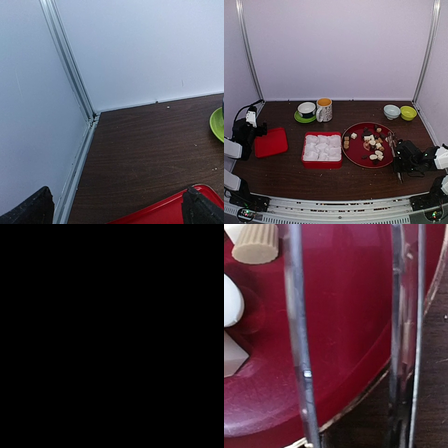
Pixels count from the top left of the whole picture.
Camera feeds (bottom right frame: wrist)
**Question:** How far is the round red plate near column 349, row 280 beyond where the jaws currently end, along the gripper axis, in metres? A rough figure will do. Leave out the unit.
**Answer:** 0.05

